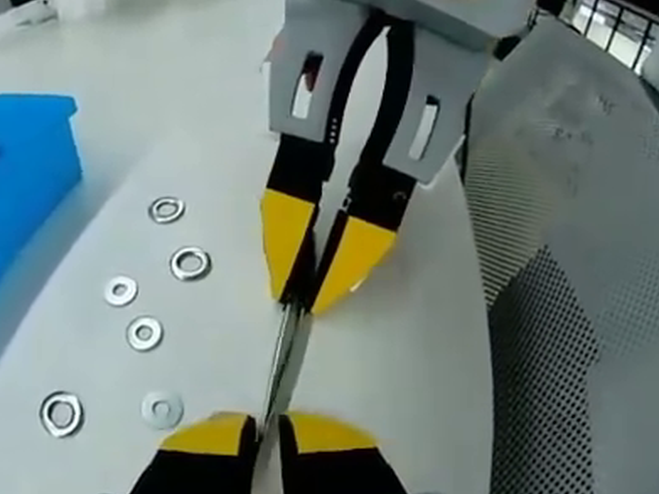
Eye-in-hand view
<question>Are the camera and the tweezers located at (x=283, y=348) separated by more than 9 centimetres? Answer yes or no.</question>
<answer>yes</answer>
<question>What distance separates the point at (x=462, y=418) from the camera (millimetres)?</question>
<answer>136 millimetres</answer>
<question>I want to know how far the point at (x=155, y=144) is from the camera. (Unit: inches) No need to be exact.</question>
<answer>8 inches</answer>
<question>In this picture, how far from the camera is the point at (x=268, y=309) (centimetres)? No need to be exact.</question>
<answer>15 centimetres</answer>
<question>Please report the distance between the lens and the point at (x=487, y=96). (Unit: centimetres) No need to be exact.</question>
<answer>30 centimetres</answer>
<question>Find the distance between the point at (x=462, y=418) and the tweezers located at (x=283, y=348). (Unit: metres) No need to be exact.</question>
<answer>0.09 metres</answer>
